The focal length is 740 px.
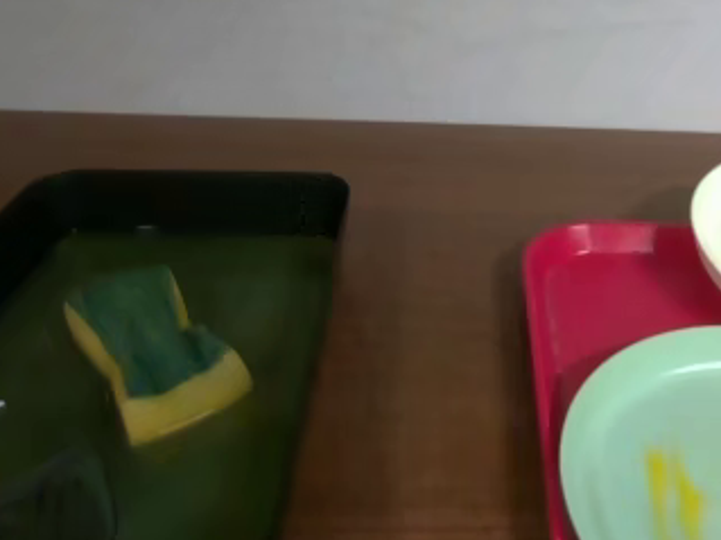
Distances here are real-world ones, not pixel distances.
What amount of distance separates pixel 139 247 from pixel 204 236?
38 mm

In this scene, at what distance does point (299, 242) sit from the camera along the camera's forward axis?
457 millimetres

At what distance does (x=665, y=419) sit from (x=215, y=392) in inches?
7.93

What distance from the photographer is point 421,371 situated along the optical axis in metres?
0.362

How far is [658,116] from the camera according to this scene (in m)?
0.580

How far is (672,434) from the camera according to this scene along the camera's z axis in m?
0.312

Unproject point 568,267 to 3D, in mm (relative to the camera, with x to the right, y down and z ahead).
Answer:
(124, -1, 424)

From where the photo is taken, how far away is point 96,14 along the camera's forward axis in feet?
1.971

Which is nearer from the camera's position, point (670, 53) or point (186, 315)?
point (186, 315)

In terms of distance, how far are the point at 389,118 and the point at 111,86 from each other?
0.229m

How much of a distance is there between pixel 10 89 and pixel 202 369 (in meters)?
0.421

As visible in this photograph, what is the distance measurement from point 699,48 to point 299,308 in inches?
15.18

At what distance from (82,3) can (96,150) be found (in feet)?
0.389

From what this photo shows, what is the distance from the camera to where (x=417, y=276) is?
1.408ft

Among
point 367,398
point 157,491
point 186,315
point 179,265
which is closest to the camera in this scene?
point 157,491

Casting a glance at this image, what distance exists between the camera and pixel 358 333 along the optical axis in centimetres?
38.9

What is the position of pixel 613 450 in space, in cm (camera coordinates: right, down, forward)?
(10.9, 7.8, 30.8)

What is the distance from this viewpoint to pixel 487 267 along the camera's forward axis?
432 mm

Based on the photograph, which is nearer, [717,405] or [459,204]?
[717,405]

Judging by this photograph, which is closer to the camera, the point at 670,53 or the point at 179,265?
the point at 179,265

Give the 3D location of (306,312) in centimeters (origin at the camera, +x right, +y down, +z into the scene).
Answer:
(-2.7, 2.2, 40.1)

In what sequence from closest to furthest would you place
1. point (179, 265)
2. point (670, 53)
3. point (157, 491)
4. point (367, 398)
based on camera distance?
point (157, 491)
point (367, 398)
point (179, 265)
point (670, 53)

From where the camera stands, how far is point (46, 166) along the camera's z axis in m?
0.566
